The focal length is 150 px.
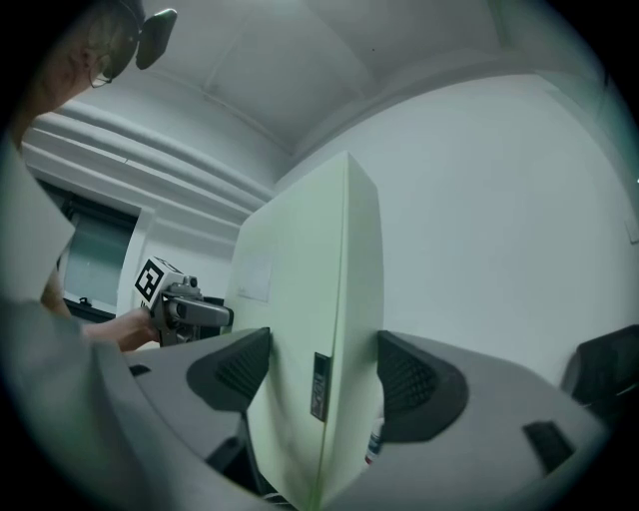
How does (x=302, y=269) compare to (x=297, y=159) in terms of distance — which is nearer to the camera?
(x=302, y=269)

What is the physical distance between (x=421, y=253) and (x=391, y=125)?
791 millimetres

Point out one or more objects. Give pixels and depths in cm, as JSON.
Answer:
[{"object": "folder", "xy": [299, 290], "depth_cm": 8.4}]

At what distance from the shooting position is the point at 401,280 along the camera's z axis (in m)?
0.466

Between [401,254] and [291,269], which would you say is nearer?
[291,269]

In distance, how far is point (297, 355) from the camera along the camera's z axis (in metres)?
0.072

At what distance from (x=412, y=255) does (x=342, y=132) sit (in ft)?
4.789

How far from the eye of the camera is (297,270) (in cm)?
9.0

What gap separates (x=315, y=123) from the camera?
1540 millimetres

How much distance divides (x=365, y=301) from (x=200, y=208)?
5.055ft

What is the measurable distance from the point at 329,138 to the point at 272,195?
3.191 feet

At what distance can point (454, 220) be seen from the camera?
39.1cm

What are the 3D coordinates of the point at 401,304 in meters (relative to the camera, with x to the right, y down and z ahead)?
(0.263, 0.160, 0.444)

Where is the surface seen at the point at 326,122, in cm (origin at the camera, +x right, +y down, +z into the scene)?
(6.8, -160.3, 145.2)

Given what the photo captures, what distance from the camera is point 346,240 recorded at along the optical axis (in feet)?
0.251

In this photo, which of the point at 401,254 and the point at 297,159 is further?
the point at 297,159

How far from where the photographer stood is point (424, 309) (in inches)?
15.47

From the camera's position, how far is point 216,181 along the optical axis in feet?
2.975
